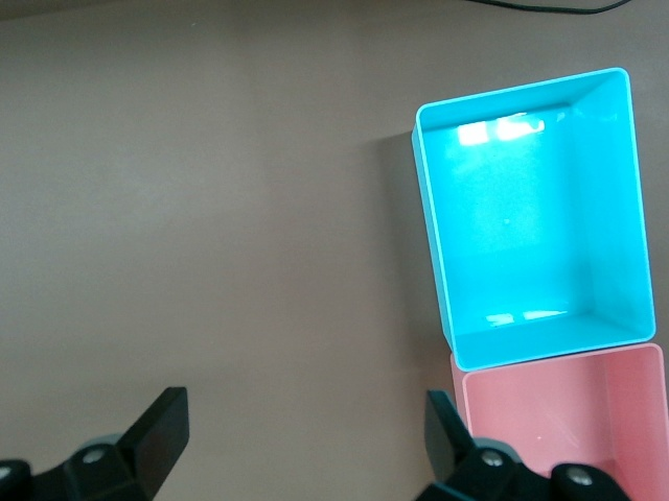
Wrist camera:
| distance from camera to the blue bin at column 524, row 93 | 19.1 in |
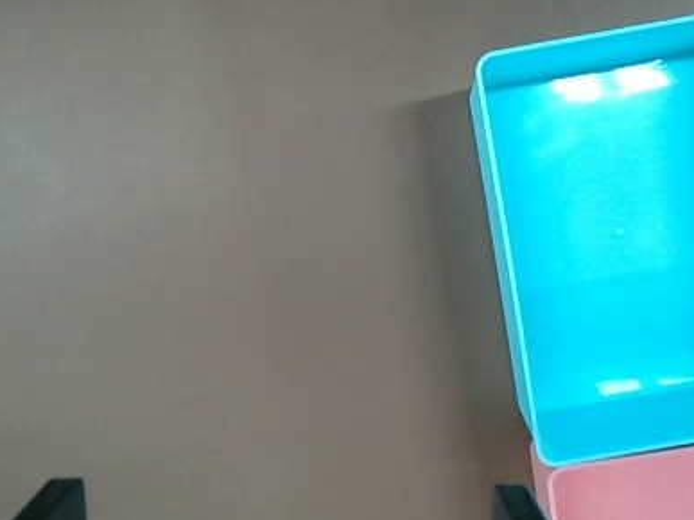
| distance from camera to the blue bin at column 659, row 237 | 24.9 in |
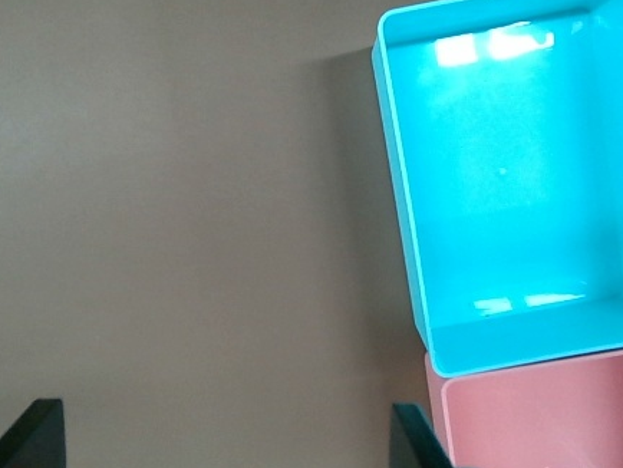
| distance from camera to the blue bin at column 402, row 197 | 21.0 in |
